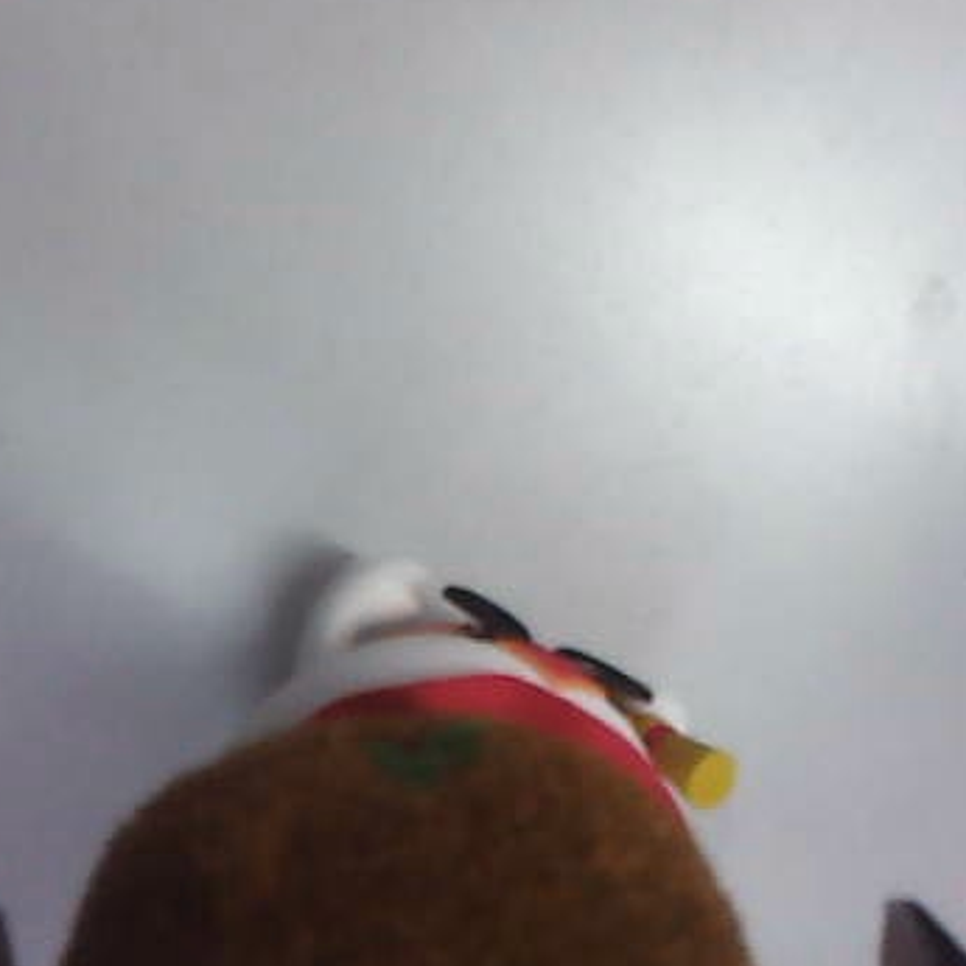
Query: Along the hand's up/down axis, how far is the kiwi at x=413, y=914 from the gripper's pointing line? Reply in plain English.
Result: You need 1.8 centimeters up.
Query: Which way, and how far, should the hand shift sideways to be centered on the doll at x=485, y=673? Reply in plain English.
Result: Looks like 0.1 centimeters right.
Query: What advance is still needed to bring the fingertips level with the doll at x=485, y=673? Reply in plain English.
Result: I'd say 3.8 centimeters.
